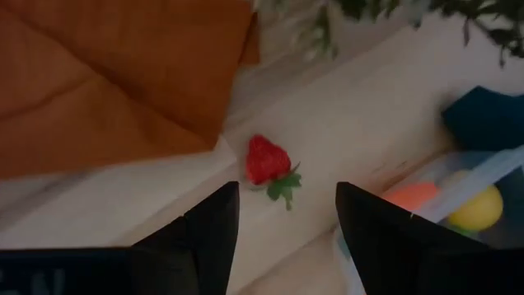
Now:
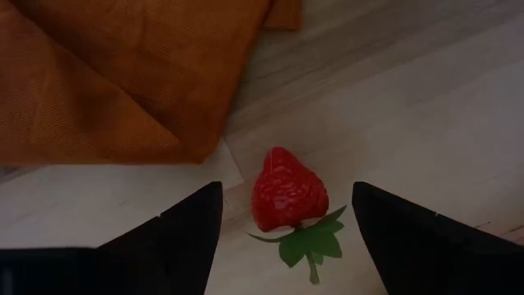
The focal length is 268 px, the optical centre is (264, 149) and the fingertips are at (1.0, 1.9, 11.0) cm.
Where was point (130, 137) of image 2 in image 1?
[172, 141]
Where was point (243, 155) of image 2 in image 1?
[235, 143]
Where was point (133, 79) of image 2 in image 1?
[163, 105]
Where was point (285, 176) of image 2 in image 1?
[264, 151]
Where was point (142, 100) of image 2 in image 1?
[170, 118]
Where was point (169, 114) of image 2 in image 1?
[189, 123]
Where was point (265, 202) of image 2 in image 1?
[255, 167]
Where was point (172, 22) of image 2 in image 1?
[184, 68]
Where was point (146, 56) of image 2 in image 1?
[170, 91]
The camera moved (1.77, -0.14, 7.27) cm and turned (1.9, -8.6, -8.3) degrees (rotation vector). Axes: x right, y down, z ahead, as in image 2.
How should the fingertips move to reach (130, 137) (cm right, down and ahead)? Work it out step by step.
Same point in image 1: (172, 141)
Lens distortion: small
With the camera's turn undone = (172, 141) rotated by (-1.9, 8.6, 8.3) degrees = (216, 140)
Disparity in x = 216 - 130 = 86 px
Pixels from centre = 216 - 264 = -48 px
Depth = (focal length * move right - pixels from centre * move ahead) / disparity = (268 * 1.77 - (-48) * 7.27) / 86 = (474.36 - (-348.96)) / 86 = 823.32 / 86 = 9.6 cm
Right of the camera = (x - centre x) * depth / focal length = (130 - 264) * 9.6 / 268 = -4.8 cm
Down from the camera = (y - centre y) * depth / focal length = (137 - 149) * 9.6 / 268 = -0.4 cm
Offset = (right, down, depth) - fingertips = (-4.8, -0.4, 9.6) - (1.0, 1.9, 11.0) = (-5.8, -2.3, -1.4) cm
If I closed now, would that point be between the fingertips? no
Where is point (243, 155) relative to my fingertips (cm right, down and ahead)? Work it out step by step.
Same point in image 1: (235, 143)
Lens distortion: small
With the camera's turn undone = (235, 143) rotated by (-1.9, 8.6, 8.3) degrees = (276, 151)
Disparity in x = 276 - 243 = 33 px
Pixels from centre = 276 - 264 = 12 px
Depth = (focal length * move right - pixels from centre * move ahead) / disparity = (268 * 1.77 - 12 * 7.27) / 33 = (474.36 - 87.24) / 33 = 387.12 / 33 = 11.7 cm
Right of the camera = (x - centre x) * depth / focal length = (243 - 264) * 11.7 / 268 = -0.9 cm
Down from the camera = (y - centre y) * depth / focal length = (155 - 149) * 11.7 / 268 = 0.3 cm
Offset = (right, down, depth) - fingertips = (-0.9, 0.3, 11.7) - (1.0, 1.9, 11.0) = (-1.9, -1.6, 0.7) cm
If I closed now, would that point be between the fingertips? maybe
